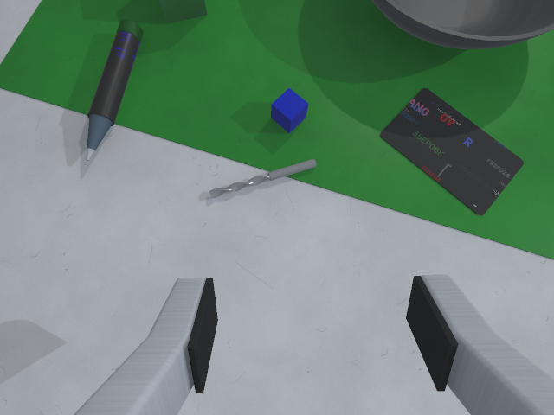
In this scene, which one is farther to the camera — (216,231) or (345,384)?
(216,231)

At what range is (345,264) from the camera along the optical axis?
22.9 centimetres

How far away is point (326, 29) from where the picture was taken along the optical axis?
0.915ft

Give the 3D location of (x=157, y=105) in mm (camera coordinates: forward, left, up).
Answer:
(256, 83, 71)

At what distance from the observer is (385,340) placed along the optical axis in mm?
217

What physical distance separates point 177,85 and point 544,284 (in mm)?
274

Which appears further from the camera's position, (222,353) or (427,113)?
(427,113)

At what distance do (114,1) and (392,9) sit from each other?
20.5 centimetres

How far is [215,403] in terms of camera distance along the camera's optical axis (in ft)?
0.67

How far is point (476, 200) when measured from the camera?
0.24 metres

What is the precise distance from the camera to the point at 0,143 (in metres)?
0.24

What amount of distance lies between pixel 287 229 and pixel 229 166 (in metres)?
0.06

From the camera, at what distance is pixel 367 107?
0.26m

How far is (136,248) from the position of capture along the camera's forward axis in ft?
0.75

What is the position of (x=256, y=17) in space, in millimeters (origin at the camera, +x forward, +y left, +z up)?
(280, 16, 145)

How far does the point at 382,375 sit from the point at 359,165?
0.427 feet

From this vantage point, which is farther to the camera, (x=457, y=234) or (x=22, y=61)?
(x=22, y=61)
